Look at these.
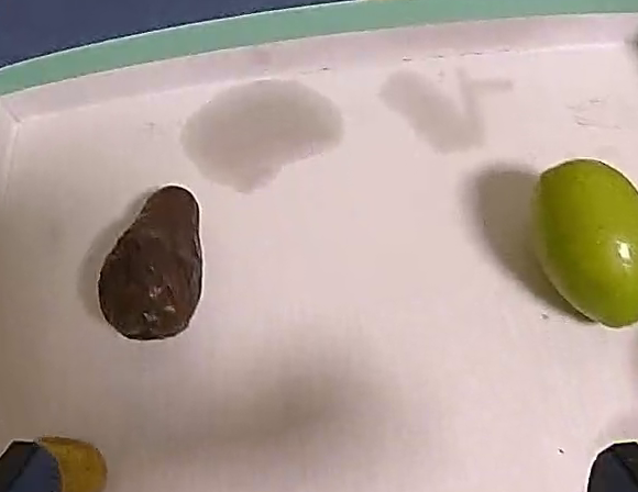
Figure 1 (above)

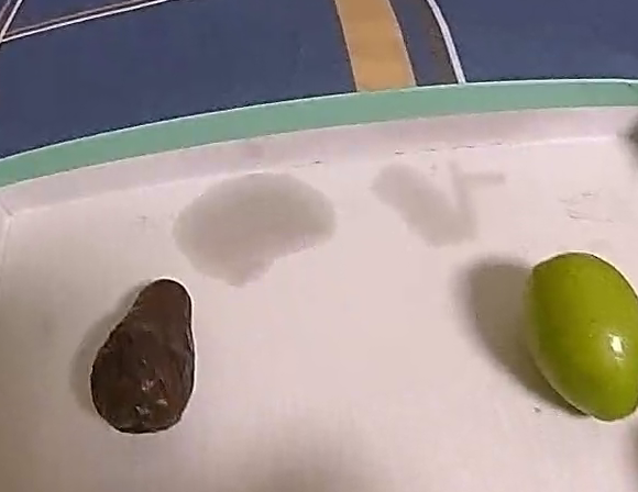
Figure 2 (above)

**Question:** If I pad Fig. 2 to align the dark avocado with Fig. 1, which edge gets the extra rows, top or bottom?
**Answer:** Bottom

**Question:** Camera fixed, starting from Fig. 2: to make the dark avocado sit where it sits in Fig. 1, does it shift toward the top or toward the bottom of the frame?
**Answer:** Toward the top

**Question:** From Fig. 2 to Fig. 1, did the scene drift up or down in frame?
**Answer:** Up

